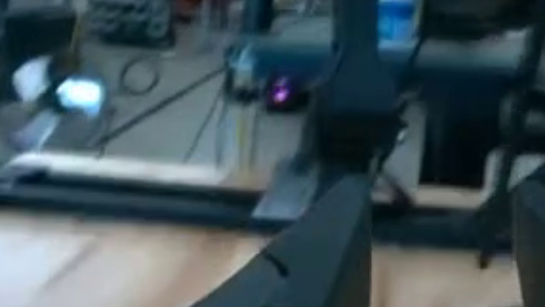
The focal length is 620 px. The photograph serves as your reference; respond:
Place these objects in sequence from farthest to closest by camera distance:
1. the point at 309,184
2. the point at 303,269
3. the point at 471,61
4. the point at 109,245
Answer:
the point at 471,61 → the point at 309,184 → the point at 109,245 → the point at 303,269

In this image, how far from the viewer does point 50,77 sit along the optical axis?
126.86 inches

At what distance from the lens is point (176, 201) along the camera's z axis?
0.66 metres

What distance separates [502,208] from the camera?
58.4 centimetres

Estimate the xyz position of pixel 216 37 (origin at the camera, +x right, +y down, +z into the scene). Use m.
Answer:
(-0.433, -0.936, 5.064)

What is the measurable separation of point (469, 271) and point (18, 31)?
11.565ft

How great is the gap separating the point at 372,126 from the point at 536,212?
49.0 cm

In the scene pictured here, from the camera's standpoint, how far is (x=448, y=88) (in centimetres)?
86.4

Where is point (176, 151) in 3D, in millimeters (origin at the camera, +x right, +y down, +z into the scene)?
(-486, -17, 3414)

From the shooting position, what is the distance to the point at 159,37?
16.515 feet

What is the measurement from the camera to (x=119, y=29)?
498.0cm

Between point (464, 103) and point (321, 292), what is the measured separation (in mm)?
853

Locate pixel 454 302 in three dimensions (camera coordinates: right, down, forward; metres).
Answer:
(0.150, 0.123, 0.503)

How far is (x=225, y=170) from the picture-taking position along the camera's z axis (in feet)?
2.45

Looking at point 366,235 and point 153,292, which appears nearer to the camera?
point 366,235

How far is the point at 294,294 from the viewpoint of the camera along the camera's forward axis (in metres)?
0.07

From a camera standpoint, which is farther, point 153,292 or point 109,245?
point 109,245

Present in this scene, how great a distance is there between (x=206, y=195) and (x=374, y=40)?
242 mm

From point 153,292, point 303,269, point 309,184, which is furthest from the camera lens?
point 309,184

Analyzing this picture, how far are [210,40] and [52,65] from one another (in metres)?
1.95

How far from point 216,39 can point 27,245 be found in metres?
4.59

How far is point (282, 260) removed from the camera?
76mm

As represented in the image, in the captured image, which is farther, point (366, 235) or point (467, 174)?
point (467, 174)
